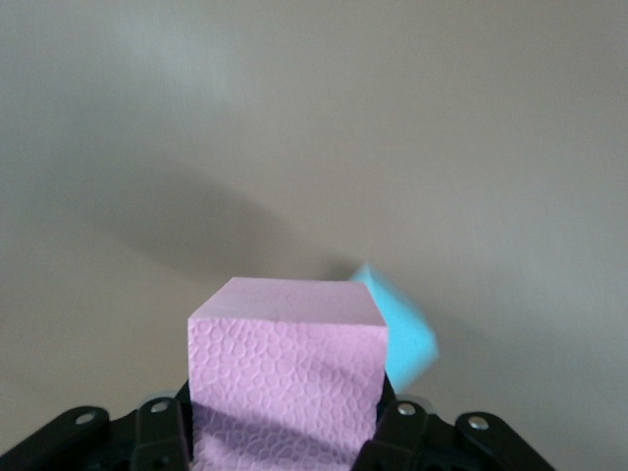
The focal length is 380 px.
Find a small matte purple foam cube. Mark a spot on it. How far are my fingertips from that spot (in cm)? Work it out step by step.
Where the fingertips would meet: at (293, 383), depth: about 16.4 cm
Small matte purple foam cube: at (287, 353), depth: about 11.7 cm
Forward = object depth - fingertip depth = 11.7 - 16.4 = -4.7 cm
Right of the fingertips: about 0.1 cm
Down from the fingertips: about -2.7 cm
Total distance = sqrt(forward^2 + right^2 + down^2) = sqrt((-4.7)^2 + 0.1^2 + (-2.7)^2) = 5.4 cm
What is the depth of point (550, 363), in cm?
31.4
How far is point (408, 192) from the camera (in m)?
0.30
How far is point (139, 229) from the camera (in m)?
0.32
